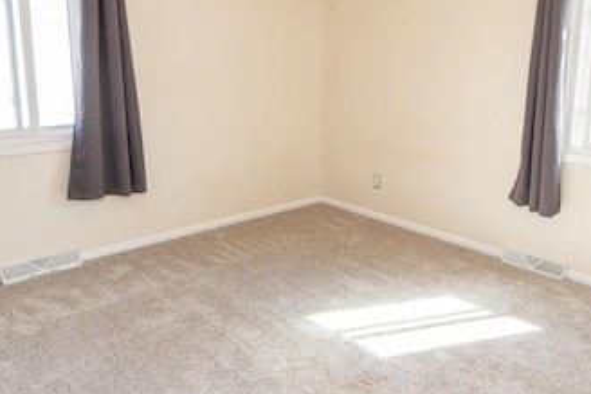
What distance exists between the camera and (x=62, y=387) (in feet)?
8.37

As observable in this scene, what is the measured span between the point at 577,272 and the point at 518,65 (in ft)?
4.87

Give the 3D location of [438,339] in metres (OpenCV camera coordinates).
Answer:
(0.77, 0.75, 2.79)

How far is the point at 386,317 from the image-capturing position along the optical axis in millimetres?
3043

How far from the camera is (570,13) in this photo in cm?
311

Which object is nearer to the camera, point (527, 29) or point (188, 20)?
point (527, 29)

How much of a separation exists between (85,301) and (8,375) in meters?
0.75

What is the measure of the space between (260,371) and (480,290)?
61.1 inches

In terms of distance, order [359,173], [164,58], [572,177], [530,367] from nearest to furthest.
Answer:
[530,367] → [572,177] → [164,58] → [359,173]

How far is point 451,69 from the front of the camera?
3928mm

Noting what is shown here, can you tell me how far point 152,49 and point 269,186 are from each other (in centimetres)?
164

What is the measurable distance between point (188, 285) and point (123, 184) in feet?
2.93

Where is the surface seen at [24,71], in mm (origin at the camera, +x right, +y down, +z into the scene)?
(-1723, -829, 3569)

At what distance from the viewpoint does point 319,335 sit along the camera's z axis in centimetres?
287

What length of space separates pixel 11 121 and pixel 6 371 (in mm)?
1672

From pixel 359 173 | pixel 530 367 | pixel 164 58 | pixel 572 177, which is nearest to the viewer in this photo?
pixel 530 367

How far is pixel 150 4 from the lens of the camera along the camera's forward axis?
3.89m

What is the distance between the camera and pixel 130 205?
415 centimetres

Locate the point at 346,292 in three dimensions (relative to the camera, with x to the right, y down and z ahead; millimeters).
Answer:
(341, 591, 3358)

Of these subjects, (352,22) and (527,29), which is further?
(352,22)

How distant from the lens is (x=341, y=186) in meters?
5.15

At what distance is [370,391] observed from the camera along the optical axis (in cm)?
240
